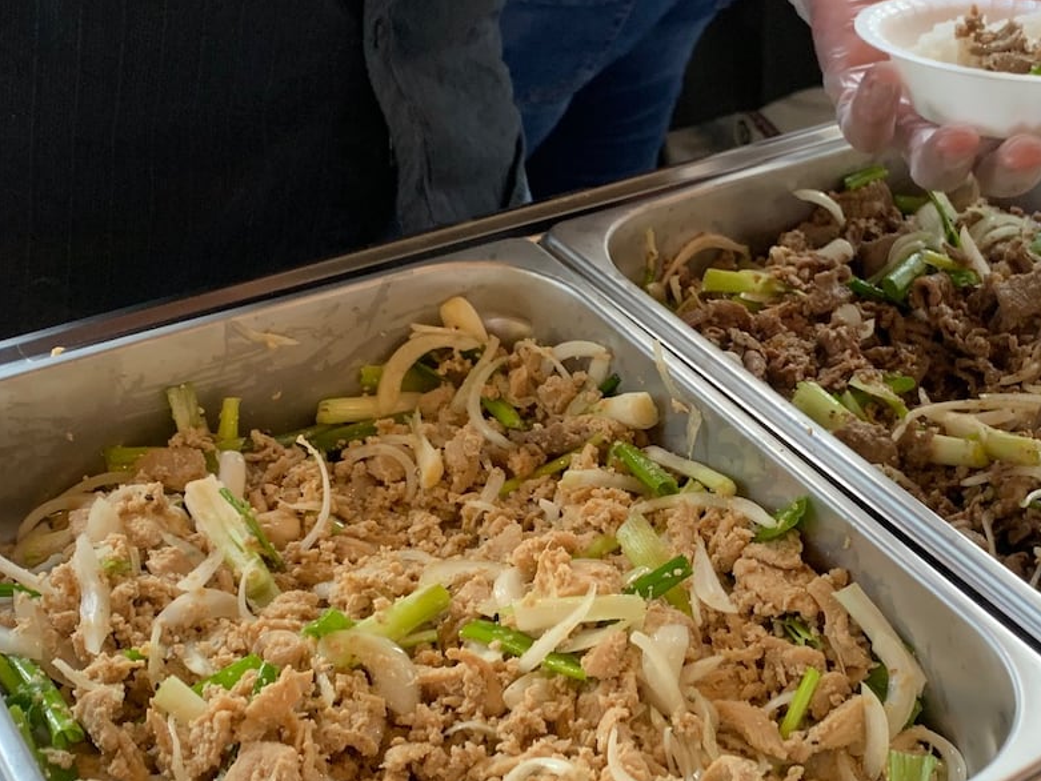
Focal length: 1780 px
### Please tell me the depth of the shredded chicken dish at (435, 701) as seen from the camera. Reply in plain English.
It's roughly 49.6cm from the lens.

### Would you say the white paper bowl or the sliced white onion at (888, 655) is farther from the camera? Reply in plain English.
My answer is the white paper bowl.

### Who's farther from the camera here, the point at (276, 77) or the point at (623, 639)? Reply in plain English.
Farther: the point at (276, 77)

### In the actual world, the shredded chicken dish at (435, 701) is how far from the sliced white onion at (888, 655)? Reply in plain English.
Approximately 13.1cm.

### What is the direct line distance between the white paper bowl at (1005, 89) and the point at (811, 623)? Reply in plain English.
Close to 21.1cm.

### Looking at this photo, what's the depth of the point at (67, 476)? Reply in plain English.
Around 57.0cm.

